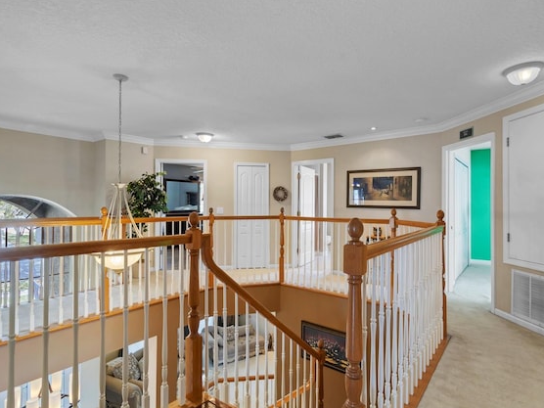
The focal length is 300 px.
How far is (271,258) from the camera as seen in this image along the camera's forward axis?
6.16 metres

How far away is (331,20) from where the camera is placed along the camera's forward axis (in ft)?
6.54

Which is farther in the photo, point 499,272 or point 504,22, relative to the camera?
point 499,272

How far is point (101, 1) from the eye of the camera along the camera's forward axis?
1.88 meters

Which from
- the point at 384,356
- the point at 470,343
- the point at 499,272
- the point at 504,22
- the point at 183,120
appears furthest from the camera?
the point at 183,120

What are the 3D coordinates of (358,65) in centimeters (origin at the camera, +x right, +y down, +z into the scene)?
(76, -121, 262)

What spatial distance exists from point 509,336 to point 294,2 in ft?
11.5

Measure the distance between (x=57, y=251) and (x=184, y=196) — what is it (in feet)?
25.7

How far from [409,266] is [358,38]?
1.65 meters

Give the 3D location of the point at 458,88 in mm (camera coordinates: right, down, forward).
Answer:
(1966, -1215, 3108)

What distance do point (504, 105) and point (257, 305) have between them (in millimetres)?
3567

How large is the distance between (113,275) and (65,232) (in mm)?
832

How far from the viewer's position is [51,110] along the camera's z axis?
406 cm

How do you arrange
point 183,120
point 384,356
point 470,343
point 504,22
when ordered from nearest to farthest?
1. point 384,356
2. point 504,22
3. point 470,343
4. point 183,120

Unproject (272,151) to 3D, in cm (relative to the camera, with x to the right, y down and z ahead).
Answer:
(2, -109, 627)

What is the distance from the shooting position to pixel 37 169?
493cm

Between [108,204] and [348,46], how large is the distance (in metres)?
4.77

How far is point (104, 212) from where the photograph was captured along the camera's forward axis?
3.57 m

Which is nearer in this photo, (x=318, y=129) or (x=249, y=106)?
(x=249, y=106)

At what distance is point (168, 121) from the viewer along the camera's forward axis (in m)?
4.59

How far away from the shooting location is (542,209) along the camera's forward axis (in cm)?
296

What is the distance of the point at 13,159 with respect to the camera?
15.4 feet

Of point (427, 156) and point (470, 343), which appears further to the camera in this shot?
point (427, 156)
